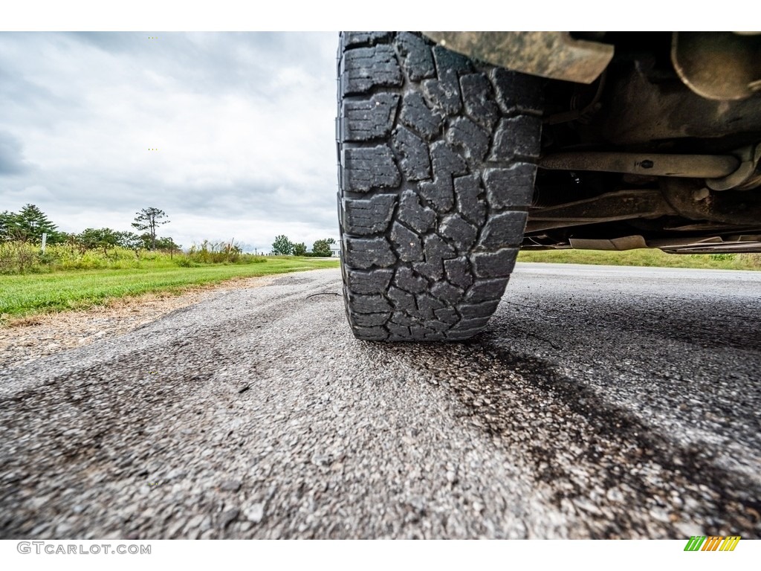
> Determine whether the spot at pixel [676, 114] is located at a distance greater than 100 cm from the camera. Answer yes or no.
No
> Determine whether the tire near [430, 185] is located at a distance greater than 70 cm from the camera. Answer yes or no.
No
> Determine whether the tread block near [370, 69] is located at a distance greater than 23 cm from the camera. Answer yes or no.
Yes
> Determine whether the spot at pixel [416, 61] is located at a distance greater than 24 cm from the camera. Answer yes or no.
Yes
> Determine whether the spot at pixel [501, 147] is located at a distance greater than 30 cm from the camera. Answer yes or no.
Yes
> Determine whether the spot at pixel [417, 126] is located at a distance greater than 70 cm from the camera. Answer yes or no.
No
